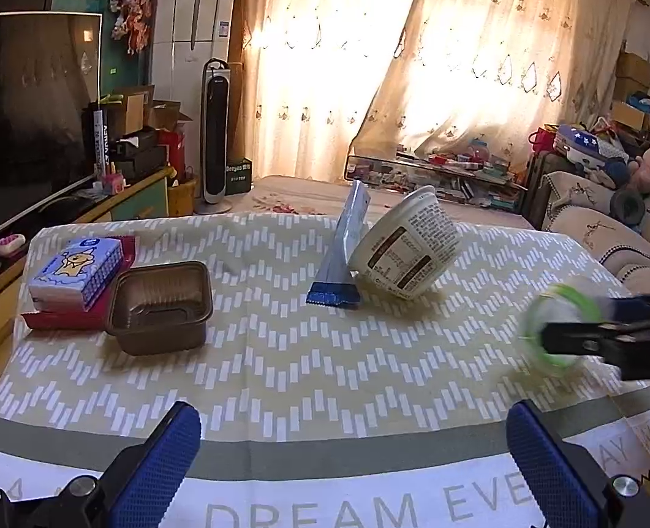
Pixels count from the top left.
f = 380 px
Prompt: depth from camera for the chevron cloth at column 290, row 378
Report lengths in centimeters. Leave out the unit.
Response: 20.9

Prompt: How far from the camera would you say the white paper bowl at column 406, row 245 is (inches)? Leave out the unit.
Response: 10.2

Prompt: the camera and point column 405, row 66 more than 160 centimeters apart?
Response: yep

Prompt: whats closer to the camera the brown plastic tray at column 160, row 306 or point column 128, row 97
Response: brown plastic tray at column 160, row 306

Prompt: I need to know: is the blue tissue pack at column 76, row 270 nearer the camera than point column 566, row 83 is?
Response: yep

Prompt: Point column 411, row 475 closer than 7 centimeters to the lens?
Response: nope

